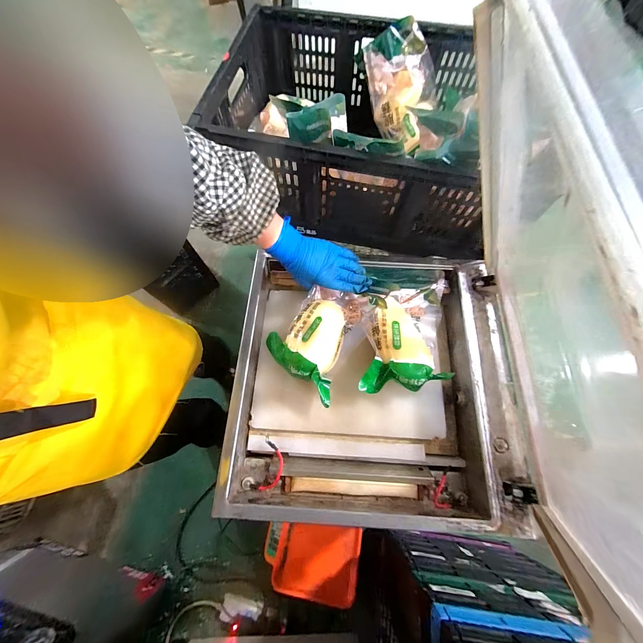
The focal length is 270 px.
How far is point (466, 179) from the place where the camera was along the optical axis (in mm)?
413

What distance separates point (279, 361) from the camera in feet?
1.572

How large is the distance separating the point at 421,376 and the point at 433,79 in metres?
0.672

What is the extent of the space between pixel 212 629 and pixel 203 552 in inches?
7.30

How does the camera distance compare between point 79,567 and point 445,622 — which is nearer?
point 445,622

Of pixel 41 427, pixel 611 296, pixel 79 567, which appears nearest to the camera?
pixel 611 296

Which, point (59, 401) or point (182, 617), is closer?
point (59, 401)

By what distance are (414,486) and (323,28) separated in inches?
36.45

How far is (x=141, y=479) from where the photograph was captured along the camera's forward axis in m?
0.955

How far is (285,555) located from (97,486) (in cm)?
69.4

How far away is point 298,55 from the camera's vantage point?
643mm

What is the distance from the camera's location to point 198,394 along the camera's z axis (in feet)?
3.304

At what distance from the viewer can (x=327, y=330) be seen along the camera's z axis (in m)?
0.469

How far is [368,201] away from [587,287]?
1.151ft

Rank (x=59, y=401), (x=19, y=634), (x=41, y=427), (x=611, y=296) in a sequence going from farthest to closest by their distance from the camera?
(x=19, y=634) > (x=59, y=401) > (x=41, y=427) > (x=611, y=296)

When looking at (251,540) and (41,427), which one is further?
(251,540)

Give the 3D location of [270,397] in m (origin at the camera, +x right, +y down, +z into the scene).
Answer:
(-0.094, 0.140, 0.497)

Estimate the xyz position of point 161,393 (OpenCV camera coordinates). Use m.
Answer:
(-0.340, 0.154, 0.577)

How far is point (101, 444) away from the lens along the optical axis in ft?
1.586

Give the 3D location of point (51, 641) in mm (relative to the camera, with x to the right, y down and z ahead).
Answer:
(-516, 613, 519)

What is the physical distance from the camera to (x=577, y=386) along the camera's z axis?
338mm

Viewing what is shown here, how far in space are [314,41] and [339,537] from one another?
125.2cm

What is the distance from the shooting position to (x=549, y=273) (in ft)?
1.189
